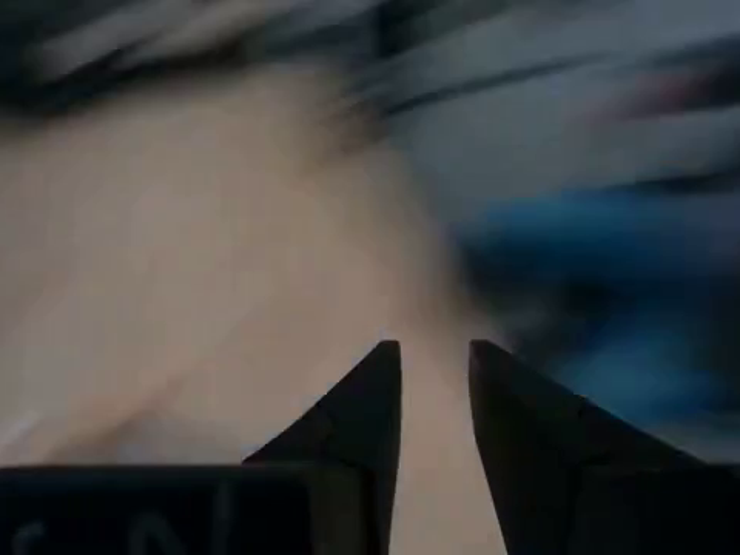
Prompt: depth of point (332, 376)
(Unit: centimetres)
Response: That's 46.6 centimetres.

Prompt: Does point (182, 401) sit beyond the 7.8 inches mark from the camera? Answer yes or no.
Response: Yes

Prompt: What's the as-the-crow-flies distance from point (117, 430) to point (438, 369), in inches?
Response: Best guess: 11.3 inches.

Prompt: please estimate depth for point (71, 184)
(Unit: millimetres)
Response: I'd estimate 565 millimetres.

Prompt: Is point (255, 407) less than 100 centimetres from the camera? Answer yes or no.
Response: Yes

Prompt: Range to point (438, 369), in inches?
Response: 18.9 inches, roughly.

